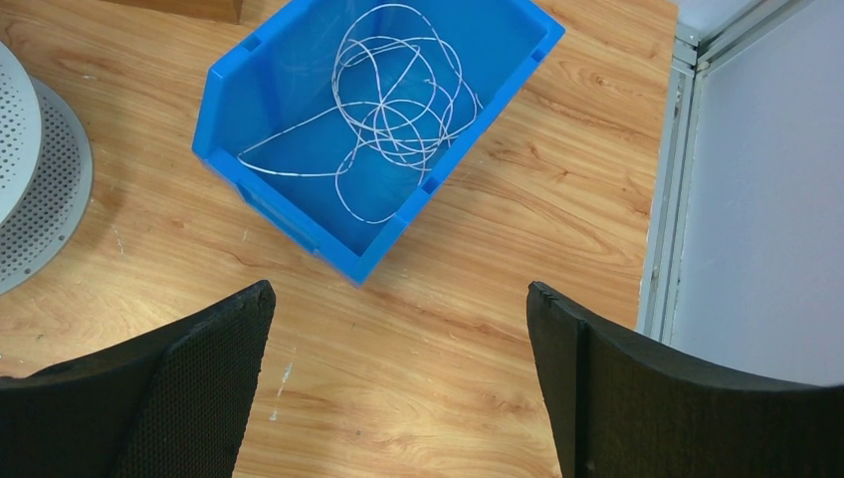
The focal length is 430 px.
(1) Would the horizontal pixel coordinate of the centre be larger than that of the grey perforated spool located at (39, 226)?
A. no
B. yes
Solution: B. yes
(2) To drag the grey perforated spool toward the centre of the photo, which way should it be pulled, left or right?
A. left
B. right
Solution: B. right
